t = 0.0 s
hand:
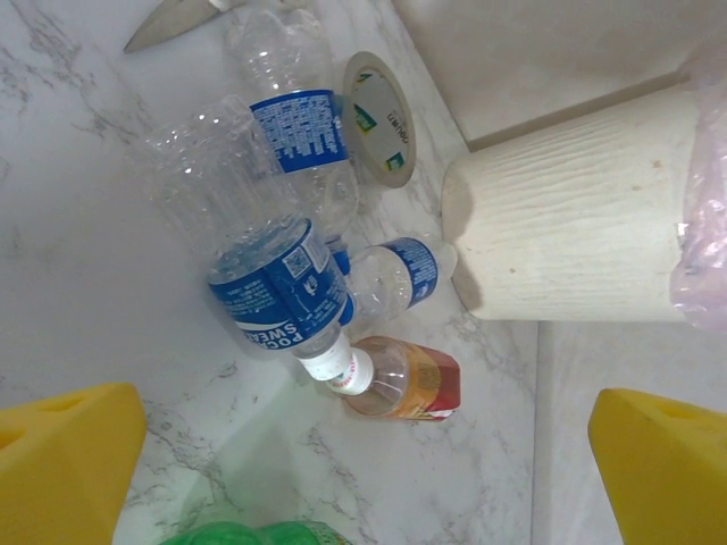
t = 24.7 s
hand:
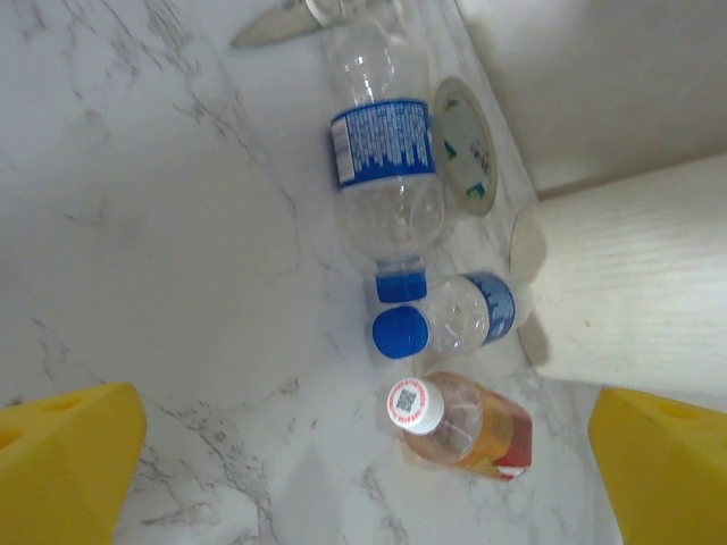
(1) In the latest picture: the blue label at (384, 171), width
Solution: approx. 5.4 cm
